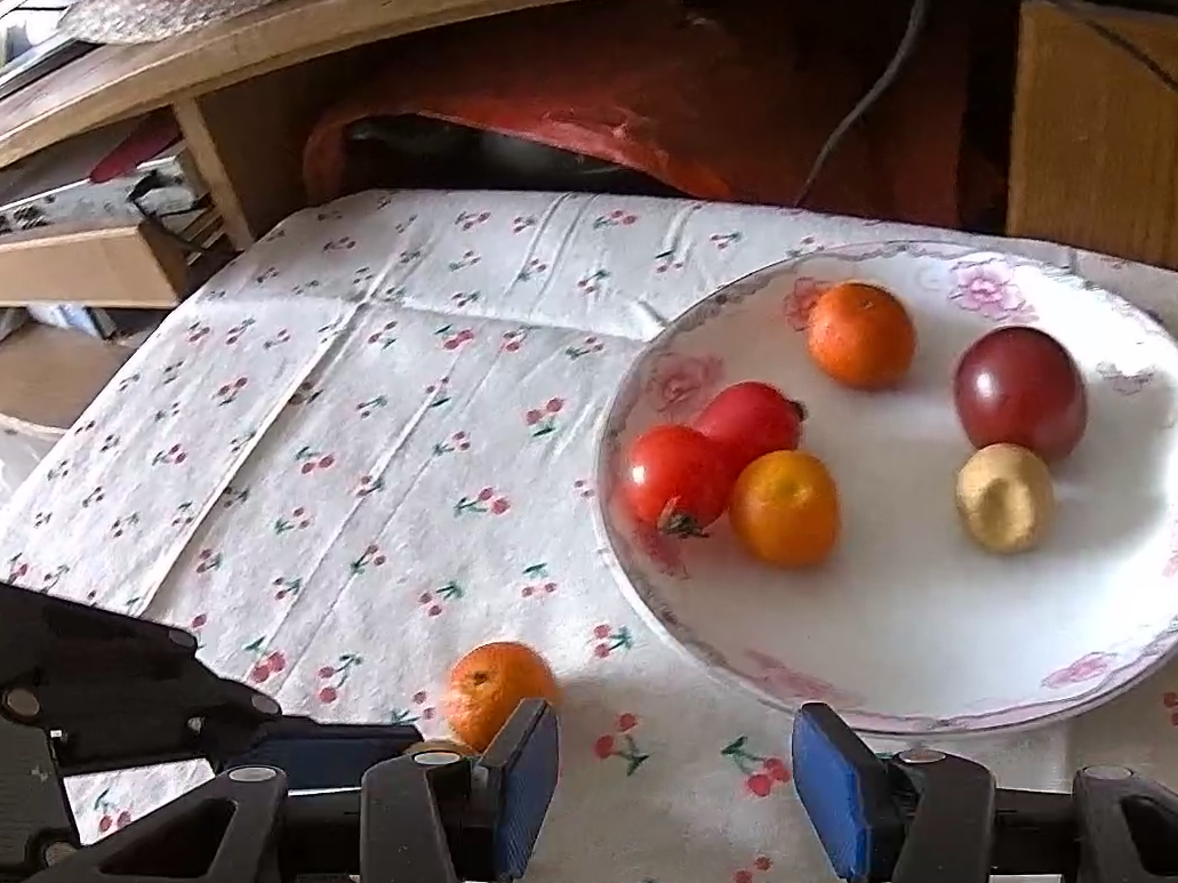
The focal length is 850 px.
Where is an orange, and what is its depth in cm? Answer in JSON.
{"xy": [784, 500], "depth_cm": 21.5}
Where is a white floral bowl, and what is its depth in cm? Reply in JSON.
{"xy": [923, 635], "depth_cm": 21.5}
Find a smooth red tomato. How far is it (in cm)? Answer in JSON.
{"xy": [1018, 387], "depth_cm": 22.1}
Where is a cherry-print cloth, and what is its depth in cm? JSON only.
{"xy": [339, 470], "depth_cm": 29.9}
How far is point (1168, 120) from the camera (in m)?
0.25
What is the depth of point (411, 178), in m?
0.44
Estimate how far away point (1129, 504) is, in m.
0.22
